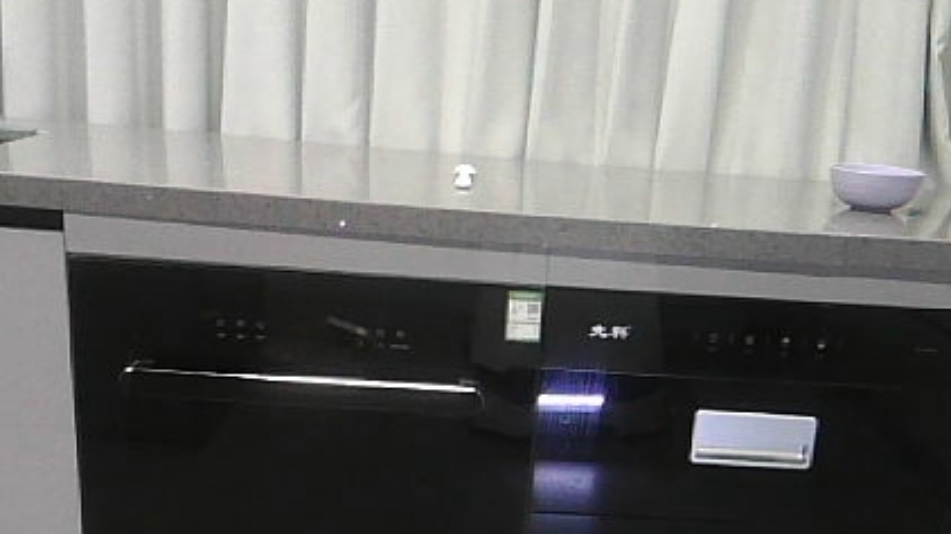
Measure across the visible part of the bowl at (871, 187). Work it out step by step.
Physical span ≈ 11.2 cm
Edge pixels: (833, 184), (916, 191)
Span in the image = √((916 - 833)² + (191 - 184)²) = 83 px
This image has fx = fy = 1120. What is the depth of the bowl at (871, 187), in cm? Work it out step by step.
Depth = focal length · physical span / span in the image = 1120 · 11.2 / 83 = 151.1 cm
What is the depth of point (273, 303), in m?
1.401
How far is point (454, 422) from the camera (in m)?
1.462
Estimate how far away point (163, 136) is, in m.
1.844
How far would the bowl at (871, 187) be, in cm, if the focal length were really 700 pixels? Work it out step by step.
Depth = focal length · physical span / span in the image = 700 · 11.2 / 83 = 94.5 cm
